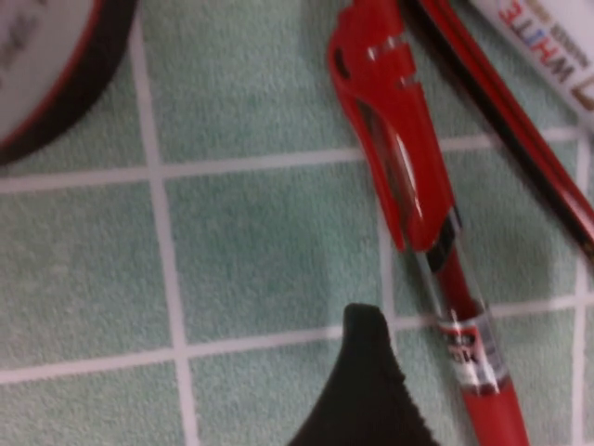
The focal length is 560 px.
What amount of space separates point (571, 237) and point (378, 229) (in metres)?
0.046

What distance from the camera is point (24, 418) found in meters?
0.119

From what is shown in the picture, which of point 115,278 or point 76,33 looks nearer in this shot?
point 76,33

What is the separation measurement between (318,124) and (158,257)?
1.73 inches

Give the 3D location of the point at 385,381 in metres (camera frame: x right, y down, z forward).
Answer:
(0.014, 0.022, 0.081)

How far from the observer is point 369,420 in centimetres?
7.0

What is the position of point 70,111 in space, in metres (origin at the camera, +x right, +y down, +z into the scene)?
(-0.038, -0.021, 0.097)

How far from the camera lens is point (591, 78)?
108mm

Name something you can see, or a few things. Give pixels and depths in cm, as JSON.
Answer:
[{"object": "pen holder", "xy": [52, 74], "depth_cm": 8.3}]

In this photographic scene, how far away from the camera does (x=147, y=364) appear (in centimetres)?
12.2

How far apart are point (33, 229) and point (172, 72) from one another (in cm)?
4.2

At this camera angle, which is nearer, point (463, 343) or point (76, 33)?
point (76, 33)

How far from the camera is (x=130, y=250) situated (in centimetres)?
11.7

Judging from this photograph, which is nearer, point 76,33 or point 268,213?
point 76,33

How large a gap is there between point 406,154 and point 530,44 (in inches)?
1.25

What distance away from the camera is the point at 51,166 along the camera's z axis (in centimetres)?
11.1

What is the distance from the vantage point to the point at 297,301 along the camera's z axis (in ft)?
0.408

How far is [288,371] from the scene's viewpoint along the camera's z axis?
0.417 feet
